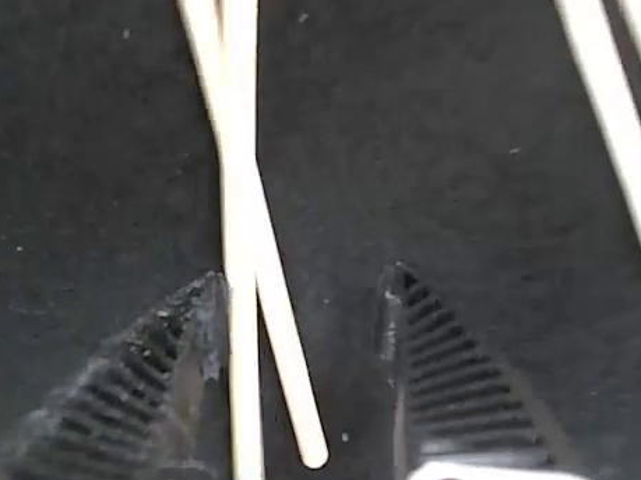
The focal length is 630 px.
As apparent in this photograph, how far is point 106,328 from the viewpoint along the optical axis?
0.13m

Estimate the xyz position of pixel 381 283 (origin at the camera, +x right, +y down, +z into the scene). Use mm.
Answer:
(12, 9, 130)

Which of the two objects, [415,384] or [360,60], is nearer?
[415,384]

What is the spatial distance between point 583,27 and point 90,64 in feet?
0.31

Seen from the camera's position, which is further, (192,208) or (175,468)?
(192,208)

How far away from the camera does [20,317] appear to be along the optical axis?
12.2 centimetres

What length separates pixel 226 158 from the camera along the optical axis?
0.12m

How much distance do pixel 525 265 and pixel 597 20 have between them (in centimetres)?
5.1

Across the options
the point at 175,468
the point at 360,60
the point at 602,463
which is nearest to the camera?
the point at 175,468

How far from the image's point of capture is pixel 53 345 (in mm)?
125

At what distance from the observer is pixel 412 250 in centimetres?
13.2

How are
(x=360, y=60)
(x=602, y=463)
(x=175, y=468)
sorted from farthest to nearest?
(x=602, y=463) → (x=360, y=60) → (x=175, y=468)

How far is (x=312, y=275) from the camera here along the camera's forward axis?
130 millimetres

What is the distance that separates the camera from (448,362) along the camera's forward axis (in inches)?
4.03

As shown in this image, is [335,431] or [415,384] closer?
[415,384]

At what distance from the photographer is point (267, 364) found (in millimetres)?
133

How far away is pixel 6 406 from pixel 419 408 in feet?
0.28

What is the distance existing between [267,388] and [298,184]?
44 millimetres

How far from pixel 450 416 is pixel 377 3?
0.243ft

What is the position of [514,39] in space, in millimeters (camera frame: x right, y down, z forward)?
(38, -39, 125)

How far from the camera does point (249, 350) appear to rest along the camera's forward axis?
0.427 ft

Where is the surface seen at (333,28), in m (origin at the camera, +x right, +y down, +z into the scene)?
(0.002, -0.040, 0.118)

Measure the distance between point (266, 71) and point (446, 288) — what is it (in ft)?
0.19
